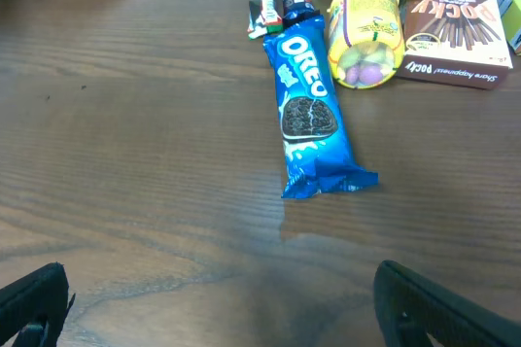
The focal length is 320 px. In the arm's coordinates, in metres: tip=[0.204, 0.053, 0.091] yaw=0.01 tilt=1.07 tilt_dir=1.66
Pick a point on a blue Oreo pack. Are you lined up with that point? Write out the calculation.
Blue Oreo pack: pixel (326, 171)
Where the gripper would land, going straight down: (241, 340)
Offset right in the image: about 0.059 m
Offset up in the image: about 0.089 m
Image right, in the arm's axes = (cos(yaw), sin(yaw)) = (cos(0.01), sin(0.01)) = (1.000, 0.010)
Image up, in the arm's axes = (-sin(yaw), cos(yaw)) = (-0.010, 1.000)
Move = offset right * image right + offset up * image up = 0.059 * (1.000, 0.010) + 0.089 * (-0.010, 1.000) = (0.058, 0.090) m
Goal = tip + move = (0.204, 0.053) + (0.058, 0.090) = (0.262, 0.143) m
Distance to move = sqrt(0.058^2 + 0.090^2) = 0.107 m
Lined up (within 0.02 m)? 0.107 >= 0.02, so no
